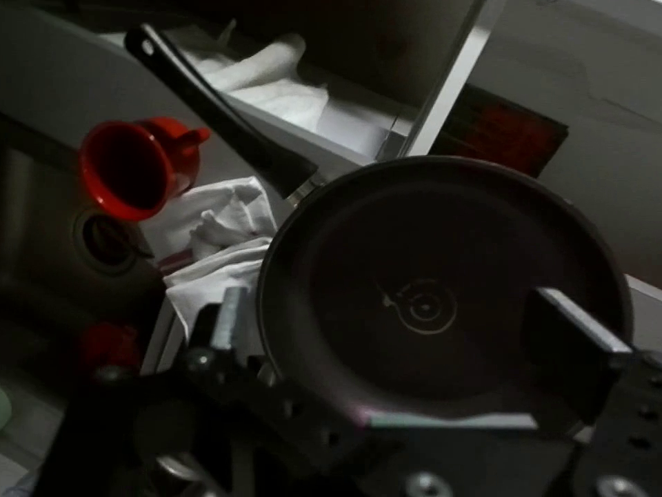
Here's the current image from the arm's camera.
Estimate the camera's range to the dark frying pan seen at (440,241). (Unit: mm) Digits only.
472

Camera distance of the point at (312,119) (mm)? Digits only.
664

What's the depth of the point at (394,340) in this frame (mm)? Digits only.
522

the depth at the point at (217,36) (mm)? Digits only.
987

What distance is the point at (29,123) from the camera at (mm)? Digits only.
619

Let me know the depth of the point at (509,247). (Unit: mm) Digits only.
464

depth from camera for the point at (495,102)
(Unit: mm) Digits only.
617

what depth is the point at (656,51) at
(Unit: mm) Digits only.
558

